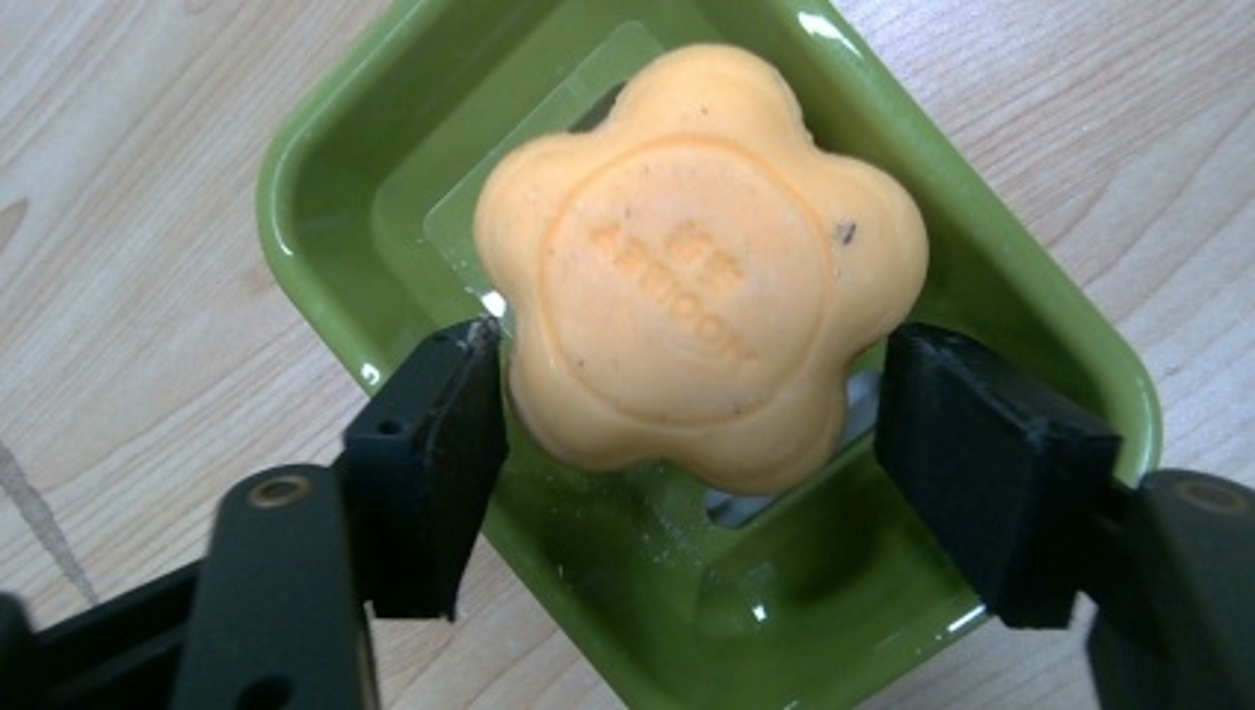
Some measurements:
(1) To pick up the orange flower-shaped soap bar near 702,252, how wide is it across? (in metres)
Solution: I'd estimate 0.048 metres.
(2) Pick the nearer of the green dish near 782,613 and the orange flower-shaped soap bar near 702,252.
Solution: Going with the orange flower-shaped soap bar.
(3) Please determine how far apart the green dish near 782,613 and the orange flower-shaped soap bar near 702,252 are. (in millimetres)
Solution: approx 79 millimetres
